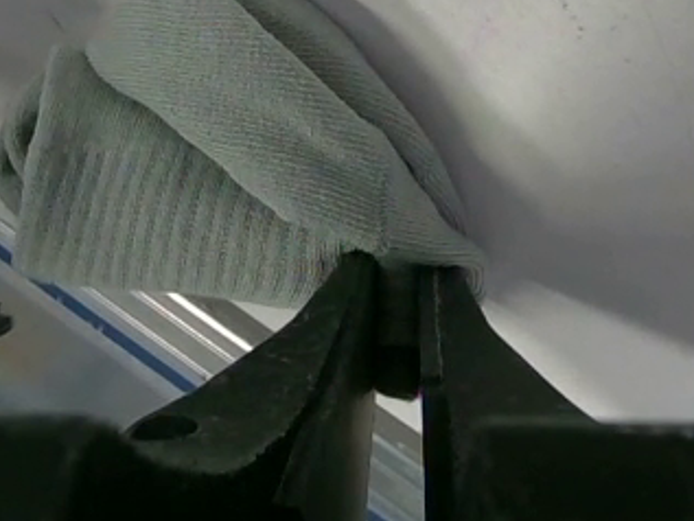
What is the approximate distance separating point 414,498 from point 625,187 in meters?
0.168

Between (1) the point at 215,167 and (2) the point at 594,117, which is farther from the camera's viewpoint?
(1) the point at 215,167

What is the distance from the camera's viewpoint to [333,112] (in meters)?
0.129

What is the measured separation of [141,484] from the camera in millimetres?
45

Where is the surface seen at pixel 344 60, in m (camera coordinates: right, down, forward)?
(0.000, -0.030, 0.128)

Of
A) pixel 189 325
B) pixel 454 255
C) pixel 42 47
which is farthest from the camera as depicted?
pixel 189 325

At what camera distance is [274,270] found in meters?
0.149

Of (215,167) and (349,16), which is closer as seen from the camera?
(349,16)

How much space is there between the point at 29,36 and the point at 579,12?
0.138 m

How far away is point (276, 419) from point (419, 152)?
64 mm

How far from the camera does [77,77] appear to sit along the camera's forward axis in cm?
15.2

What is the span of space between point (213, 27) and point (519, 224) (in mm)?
58

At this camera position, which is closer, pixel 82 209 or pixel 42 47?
pixel 82 209

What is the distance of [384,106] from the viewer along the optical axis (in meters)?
0.131

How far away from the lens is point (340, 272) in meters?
0.132

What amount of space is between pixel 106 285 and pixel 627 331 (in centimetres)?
9.1

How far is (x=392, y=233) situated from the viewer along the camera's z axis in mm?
134

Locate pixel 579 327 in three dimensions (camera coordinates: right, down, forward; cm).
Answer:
(4.2, 1.2, 15.4)

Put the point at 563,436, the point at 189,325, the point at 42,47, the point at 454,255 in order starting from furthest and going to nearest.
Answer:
the point at 189,325, the point at 42,47, the point at 454,255, the point at 563,436

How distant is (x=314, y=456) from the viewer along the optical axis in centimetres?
8.9

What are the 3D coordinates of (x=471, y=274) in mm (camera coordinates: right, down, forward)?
(20, 2, 139)

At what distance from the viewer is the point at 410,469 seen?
0.834 ft

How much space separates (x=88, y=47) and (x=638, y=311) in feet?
0.341
